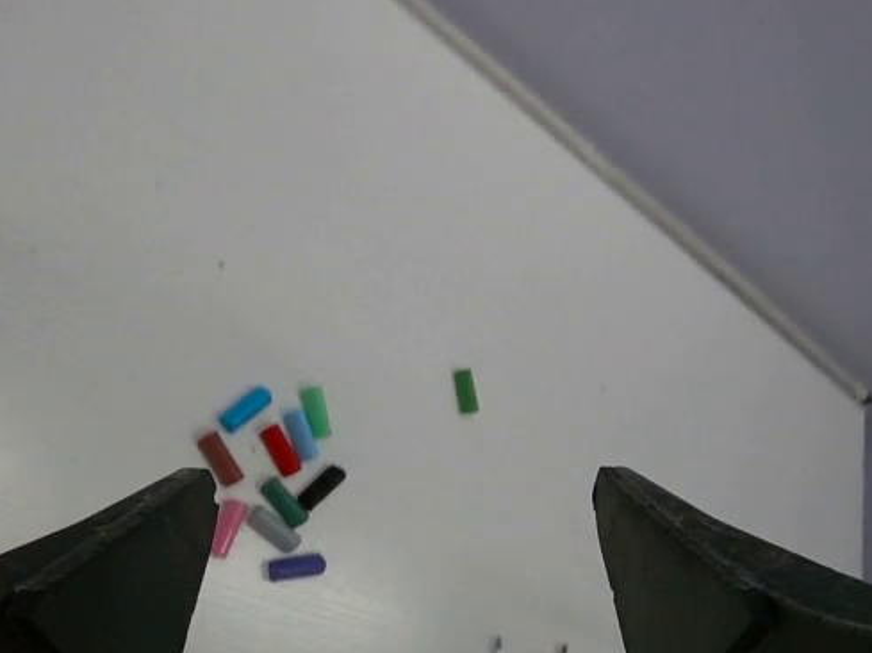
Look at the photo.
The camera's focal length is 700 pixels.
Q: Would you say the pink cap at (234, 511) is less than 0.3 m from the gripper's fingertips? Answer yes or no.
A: yes
